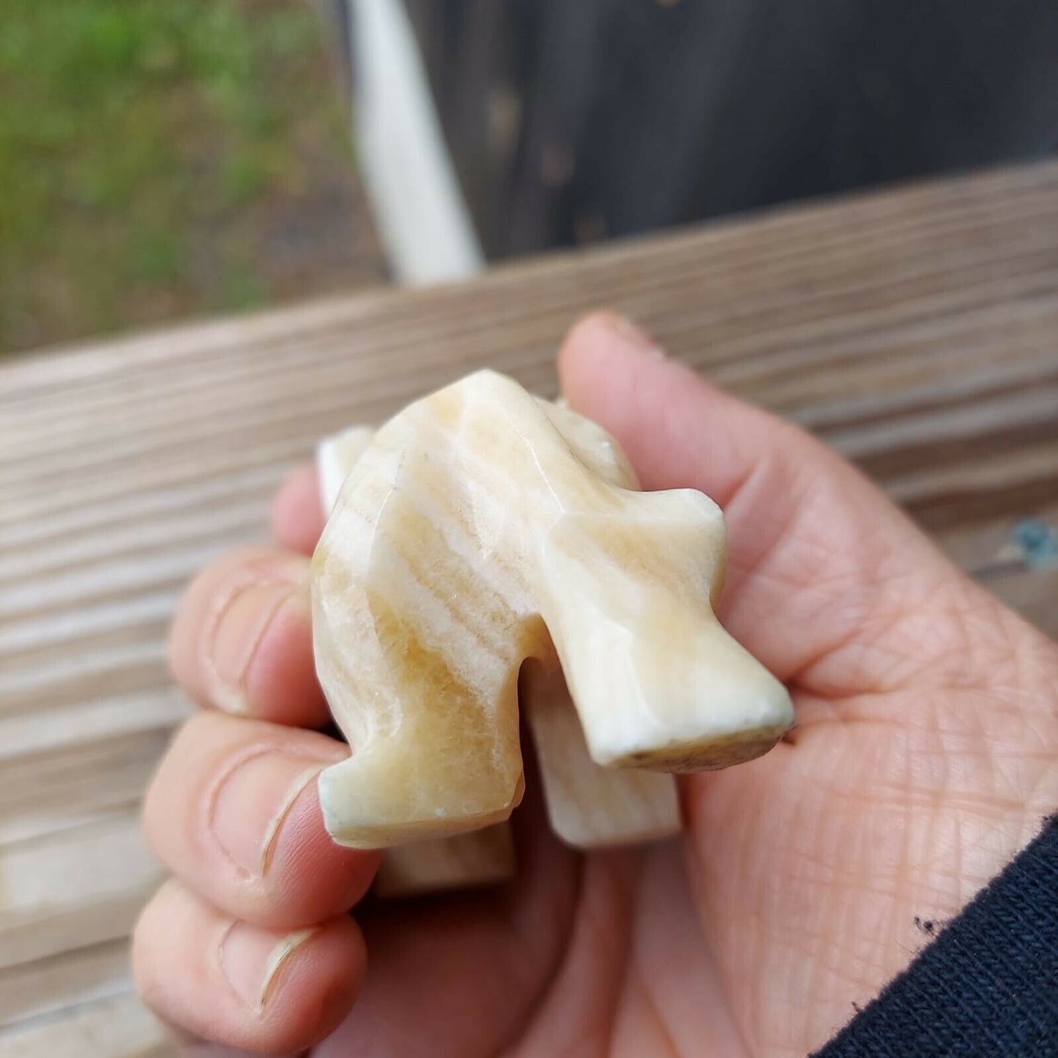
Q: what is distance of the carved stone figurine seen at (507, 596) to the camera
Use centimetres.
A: 15.0 centimetres
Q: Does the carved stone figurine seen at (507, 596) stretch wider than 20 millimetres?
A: Yes
